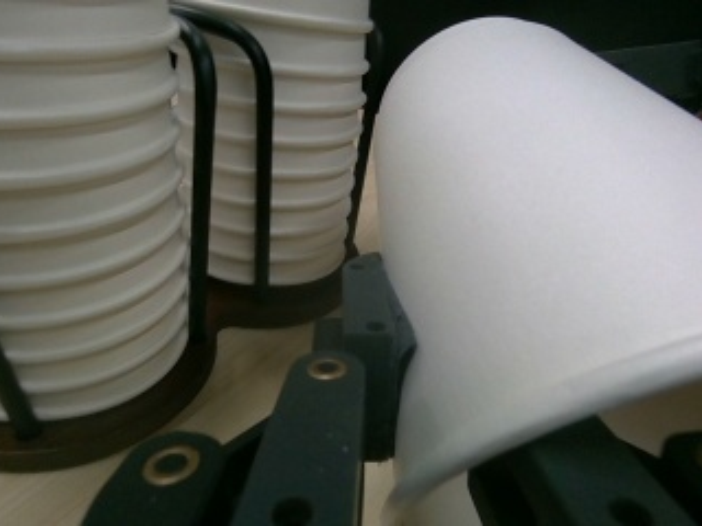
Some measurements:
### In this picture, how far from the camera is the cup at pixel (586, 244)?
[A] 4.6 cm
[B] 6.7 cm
B

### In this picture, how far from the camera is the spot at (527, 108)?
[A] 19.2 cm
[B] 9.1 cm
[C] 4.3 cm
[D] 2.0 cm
B

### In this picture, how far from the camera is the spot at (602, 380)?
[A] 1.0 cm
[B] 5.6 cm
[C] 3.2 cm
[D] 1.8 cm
B

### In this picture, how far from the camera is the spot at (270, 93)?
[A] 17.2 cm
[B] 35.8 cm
A

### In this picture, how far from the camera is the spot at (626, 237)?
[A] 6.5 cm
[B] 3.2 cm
A

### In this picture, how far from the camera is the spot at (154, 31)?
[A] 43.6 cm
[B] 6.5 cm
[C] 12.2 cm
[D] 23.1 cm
C

